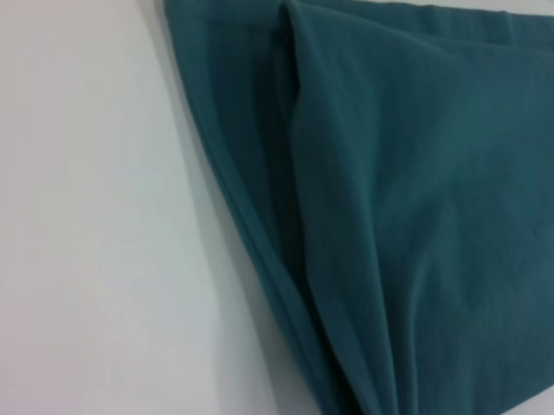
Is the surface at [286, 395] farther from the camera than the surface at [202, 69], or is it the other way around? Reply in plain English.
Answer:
That would be the surface at [202, 69].
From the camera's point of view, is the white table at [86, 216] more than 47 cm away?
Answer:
No
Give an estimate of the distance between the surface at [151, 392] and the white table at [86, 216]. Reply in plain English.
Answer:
They're about 7.1 cm apart.
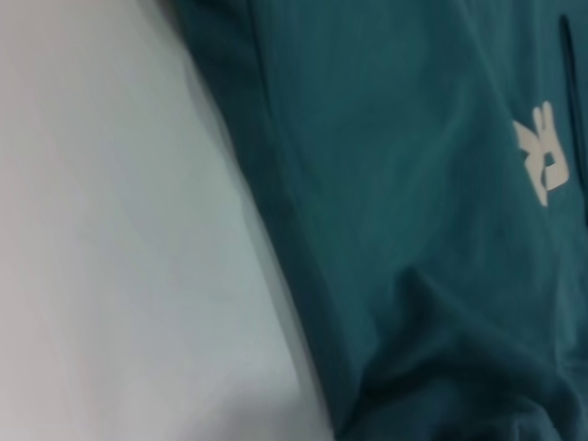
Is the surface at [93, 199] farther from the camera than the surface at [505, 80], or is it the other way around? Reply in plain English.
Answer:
That would be the surface at [505, 80].
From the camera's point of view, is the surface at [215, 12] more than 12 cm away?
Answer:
Yes
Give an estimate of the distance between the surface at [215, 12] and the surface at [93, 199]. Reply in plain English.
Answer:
They're about 6.8 cm apart.
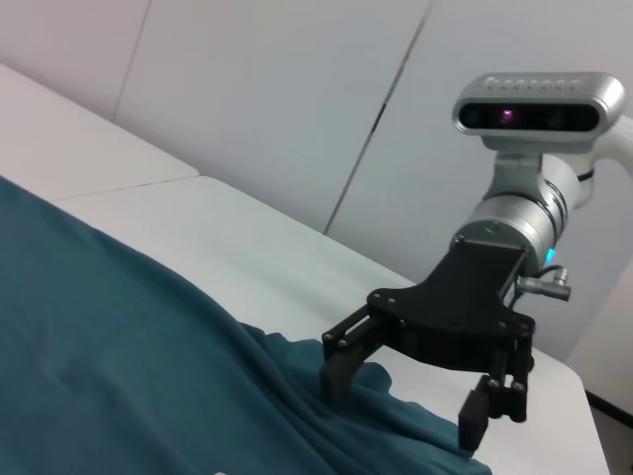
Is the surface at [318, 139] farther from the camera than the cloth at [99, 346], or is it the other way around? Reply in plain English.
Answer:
That would be the surface at [318, 139].
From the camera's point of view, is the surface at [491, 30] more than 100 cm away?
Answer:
No
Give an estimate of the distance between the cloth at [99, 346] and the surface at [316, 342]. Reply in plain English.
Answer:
They're about 19.4 cm apart.
